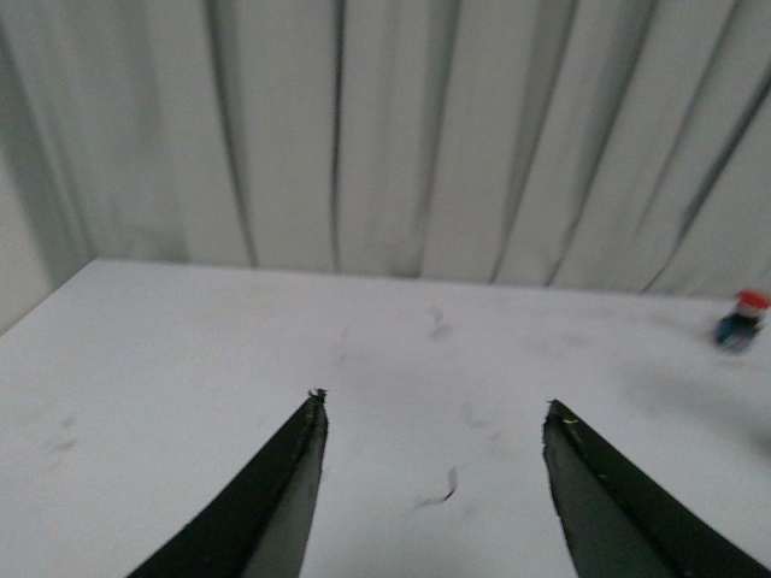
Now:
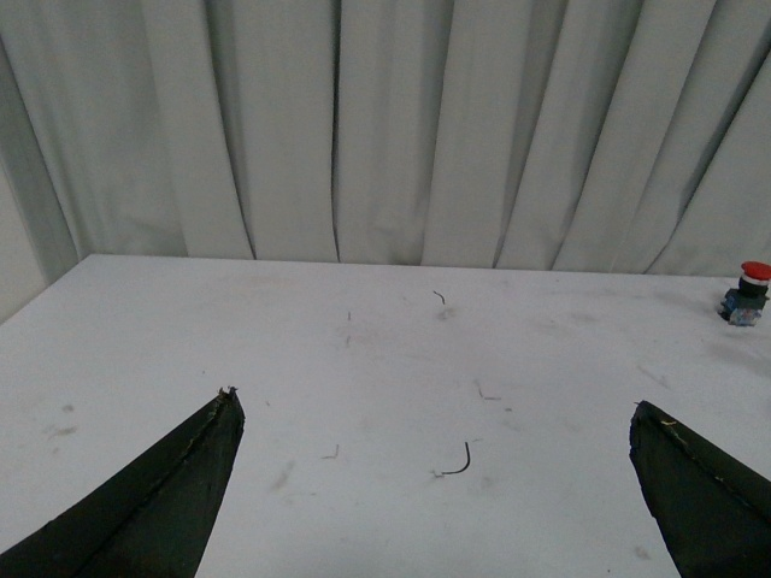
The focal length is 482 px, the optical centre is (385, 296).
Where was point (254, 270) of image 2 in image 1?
[254, 280]
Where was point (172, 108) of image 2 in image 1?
[175, 122]
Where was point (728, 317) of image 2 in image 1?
[721, 344]
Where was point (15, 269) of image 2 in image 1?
[19, 275]
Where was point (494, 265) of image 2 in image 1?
[492, 281]
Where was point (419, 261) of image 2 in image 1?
[418, 275]
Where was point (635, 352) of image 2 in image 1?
[625, 378]
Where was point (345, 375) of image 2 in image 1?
[338, 394]
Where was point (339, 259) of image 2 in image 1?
[338, 270]
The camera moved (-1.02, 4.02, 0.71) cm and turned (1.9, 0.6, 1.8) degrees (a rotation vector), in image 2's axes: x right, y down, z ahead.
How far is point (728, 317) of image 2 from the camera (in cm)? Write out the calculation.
Same point in image 1: (721, 344)
Lens distortion: small
Without the rotation = (721, 344) rotated by (-1.9, -0.6, -1.8) degrees = (716, 349)
Shift in y = 349 - 317 = 32 px
Pixels from centre = 349 - 296 = 53 px
Depth = (focal length * move down - pixels from centre * move ahead) / shift = (482 * 4.02 - 53 * 0.71) / 32 = (1937.64 - 37.63) / 32 = 1900.01 / 32 = 59.4 cm
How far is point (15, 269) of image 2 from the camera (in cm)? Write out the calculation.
Same point in image 1: (19, 275)
Lens distortion: small
Without the rotation = (19, 275) rotated by (-1.9, -0.6, -1.8) degrees = (11, 303)
Shift in y = 303 - 269 = 34 px
Pixels from centre = 303 - 296 = 7 px
Depth = (focal length * move down - pixels from centre * move ahead) / shift = (482 * 4.02 - 7 * 0.71) / 34 = (1937.64 - 4.97) / 34 = 1932.67 / 34 = 56.8 cm
